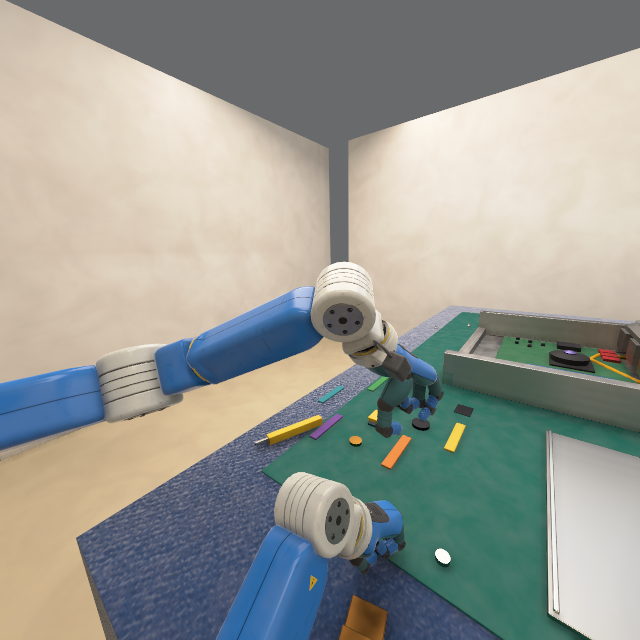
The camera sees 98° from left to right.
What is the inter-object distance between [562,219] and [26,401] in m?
3.429

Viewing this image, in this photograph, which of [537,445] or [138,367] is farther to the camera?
[537,445]

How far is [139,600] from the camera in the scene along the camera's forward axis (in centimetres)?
40.1

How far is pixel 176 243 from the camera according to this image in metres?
2.377

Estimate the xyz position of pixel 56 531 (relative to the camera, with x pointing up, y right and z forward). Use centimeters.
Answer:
(-96.7, -120.4, 125.9)

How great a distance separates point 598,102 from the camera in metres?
2.187

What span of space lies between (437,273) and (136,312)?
303.5cm

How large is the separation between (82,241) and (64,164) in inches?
18.81

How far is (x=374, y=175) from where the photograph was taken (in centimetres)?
341.8

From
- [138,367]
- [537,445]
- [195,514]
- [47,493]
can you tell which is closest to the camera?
[138,367]

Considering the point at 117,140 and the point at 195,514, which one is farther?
the point at 117,140

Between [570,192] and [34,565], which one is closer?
[34,565]

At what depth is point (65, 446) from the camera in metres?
1.831

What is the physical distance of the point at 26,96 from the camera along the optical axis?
161.5 cm

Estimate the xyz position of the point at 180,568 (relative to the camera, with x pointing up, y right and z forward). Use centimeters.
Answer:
(-39.7, -22.3, 44.0)

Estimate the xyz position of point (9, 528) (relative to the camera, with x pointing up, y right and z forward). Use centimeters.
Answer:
(-96.8, -144.2, 127.9)

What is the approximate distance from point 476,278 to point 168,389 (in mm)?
3248

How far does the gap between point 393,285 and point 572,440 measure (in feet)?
9.767

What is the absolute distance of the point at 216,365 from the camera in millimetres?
354

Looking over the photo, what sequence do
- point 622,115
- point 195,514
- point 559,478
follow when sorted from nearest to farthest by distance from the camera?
point 195,514 < point 559,478 < point 622,115

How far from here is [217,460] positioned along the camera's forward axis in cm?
67.1

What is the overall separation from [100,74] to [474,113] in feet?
10.233

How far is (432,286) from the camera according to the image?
3.256 metres
